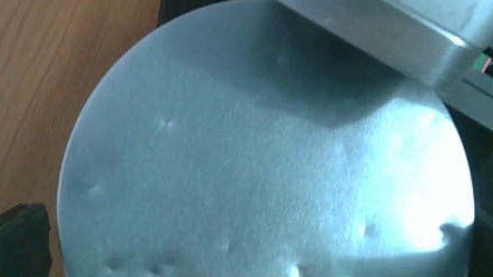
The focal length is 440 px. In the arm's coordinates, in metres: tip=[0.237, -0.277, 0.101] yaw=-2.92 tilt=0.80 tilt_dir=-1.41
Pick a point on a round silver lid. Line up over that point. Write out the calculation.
Round silver lid: pixel (264, 186)
Going straight down, the gripper lands at: (251, 233)
Gap right in the picture ~ 0.002 m
Gap up in the picture ~ 0.008 m
Picture right, in the arm's axes = (cos(yaw), sin(yaw)) = (cos(-2.92), sin(-2.92)) = (-0.976, -0.220)
Picture up, in the arm's axes = (-sin(yaw), cos(yaw)) = (0.220, -0.976)
Move = gap right * picture right + gap up * picture up = 0.002 * (-0.976, -0.220) + 0.008 * (0.220, -0.976) = (0.000, -0.008) m
Goal = tip + move = (0.237, -0.277) + (0.000, -0.008) = (0.237, -0.285) m
Distance to move = sqrt(0.000**2 + (-0.008)**2) = 0.008 m
Lined up before moving (within 0.02 m)? 0.008 < 0.02, so yes
